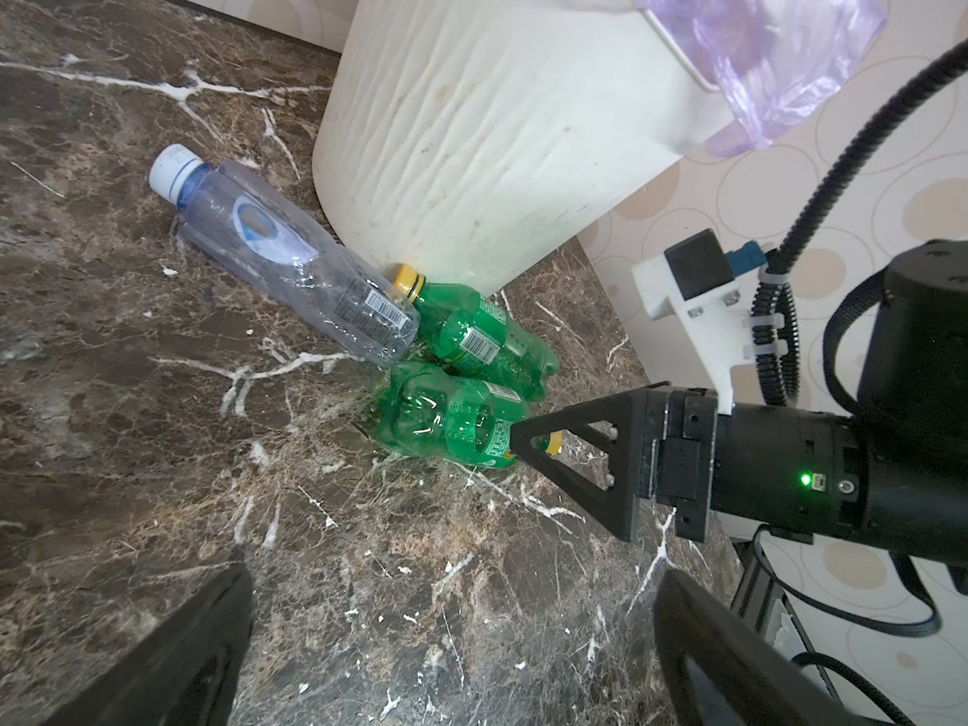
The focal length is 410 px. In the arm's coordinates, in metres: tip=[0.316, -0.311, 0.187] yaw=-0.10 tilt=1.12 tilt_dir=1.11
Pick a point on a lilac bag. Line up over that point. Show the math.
Lilac bag: pixel (755, 51)
Going straight down, the gripper lands at: (255, 614)
Offset right in the image ≈ 0.099 m
Offset up in the image ≈ 0.196 m
Image right, in the arm's axes = (cos(yaw), sin(yaw)) = (cos(-0.10), sin(-0.10)) = (0.995, -0.100)
Image up, in the arm's axes = (-sin(yaw), cos(yaw)) = (0.100, 0.995)
Move = offset right × image right + offset up × image up = 0.099 × (0.995, -0.100) + 0.196 × (0.100, 0.995) = (0.118, 0.185) m
Goal = tip + move = (0.316, -0.311) + (0.118, 0.185) = (0.434, -0.126) m
Distance to move = √(0.118² + 0.185²) = 0.219 m
Lined up to begin with (within 0.02 m)? 0.219 ≥ 0.02, so no
